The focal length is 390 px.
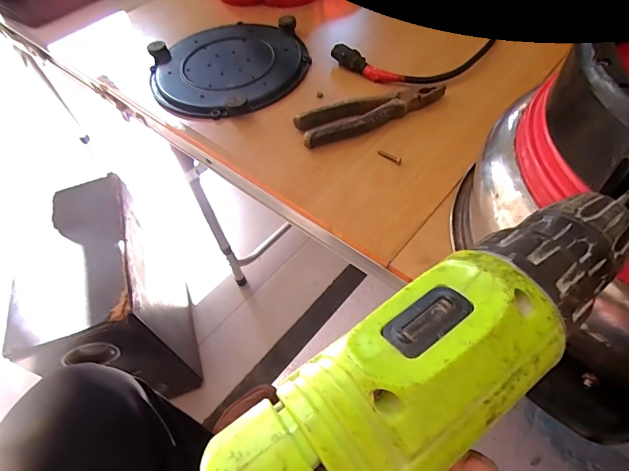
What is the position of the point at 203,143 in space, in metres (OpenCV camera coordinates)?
(-0.125, -0.103, 0.434)

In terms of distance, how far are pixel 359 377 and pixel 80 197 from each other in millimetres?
664

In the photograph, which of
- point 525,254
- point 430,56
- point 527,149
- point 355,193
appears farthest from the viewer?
point 430,56

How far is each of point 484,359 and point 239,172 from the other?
0.33m

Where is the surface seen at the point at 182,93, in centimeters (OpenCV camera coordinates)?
(-15.6, -16.7, 45.7)

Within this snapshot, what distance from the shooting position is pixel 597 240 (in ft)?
0.46

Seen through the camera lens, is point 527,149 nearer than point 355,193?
Yes

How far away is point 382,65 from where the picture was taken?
459 millimetres

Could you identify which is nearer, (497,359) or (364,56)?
(497,359)

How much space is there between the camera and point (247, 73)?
47.7 cm

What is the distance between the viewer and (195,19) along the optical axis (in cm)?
59.6

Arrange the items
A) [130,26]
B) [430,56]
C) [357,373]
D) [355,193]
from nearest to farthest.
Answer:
[357,373] < [355,193] < [430,56] < [130,26]

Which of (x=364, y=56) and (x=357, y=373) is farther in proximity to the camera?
(x=364, y=56)

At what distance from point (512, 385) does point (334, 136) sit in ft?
1.05

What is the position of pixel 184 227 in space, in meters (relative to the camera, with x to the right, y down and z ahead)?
(-0.418, -0.024, 1.240)

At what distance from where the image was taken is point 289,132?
0.42 m

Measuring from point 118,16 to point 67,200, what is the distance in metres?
0.30

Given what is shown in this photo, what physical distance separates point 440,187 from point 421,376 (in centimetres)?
28.3

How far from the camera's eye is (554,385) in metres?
0.24

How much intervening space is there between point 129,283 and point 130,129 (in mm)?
714

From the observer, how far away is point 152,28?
0.58m

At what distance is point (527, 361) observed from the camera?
0.12m

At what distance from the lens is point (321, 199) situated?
36.1cm
